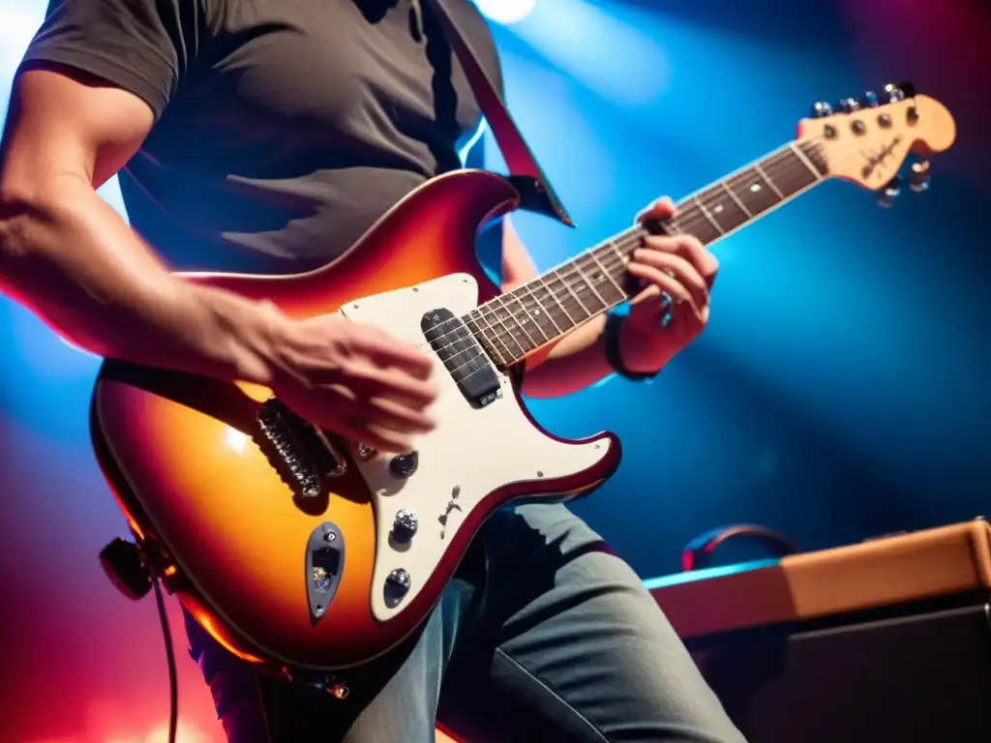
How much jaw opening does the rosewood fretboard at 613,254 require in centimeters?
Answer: 5.8 cm
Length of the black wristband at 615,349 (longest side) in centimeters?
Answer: 7.7 cm
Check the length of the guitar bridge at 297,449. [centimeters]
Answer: 8.3 cm
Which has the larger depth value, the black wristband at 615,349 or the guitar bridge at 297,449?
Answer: the black wristband
